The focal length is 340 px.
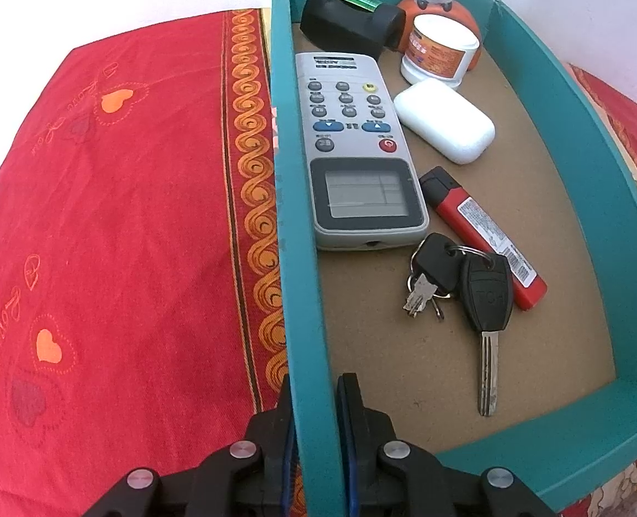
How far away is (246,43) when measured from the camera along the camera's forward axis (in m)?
0.21

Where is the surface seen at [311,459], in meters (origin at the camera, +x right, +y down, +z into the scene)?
(-0.002, 0.047, 0.070)

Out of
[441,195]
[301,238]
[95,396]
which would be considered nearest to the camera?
[301,238]

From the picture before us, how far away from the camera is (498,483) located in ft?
0.19

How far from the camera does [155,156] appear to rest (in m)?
0.16

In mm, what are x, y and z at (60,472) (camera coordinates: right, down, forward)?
(-122, 95, 99)

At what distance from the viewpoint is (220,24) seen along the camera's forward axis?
0.22 m

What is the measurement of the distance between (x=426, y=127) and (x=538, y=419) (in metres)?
0.16

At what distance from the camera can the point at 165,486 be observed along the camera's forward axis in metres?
0.06

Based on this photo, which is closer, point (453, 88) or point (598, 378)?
point (598, 378)

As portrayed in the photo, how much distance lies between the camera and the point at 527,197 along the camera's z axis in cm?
16.9

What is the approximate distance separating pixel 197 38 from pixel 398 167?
0.20 m

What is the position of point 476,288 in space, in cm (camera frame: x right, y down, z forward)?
(6.6, 1.2, 13.1)

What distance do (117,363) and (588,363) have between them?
23.4 centimetres

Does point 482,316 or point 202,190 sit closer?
point 482,316

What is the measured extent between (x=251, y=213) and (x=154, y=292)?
0.06 metres

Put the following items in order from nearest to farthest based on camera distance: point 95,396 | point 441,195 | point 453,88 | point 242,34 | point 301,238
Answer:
point 301,238, point 95,396, point 441,195, point 453,88, point 242,34

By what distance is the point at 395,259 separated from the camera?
147mm

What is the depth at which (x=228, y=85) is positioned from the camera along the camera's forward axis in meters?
0.19

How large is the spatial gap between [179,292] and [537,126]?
0.828 feet

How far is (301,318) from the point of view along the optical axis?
0.275 ft

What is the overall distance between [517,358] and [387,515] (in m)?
0.11

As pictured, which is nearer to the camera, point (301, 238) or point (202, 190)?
point (301, 238)
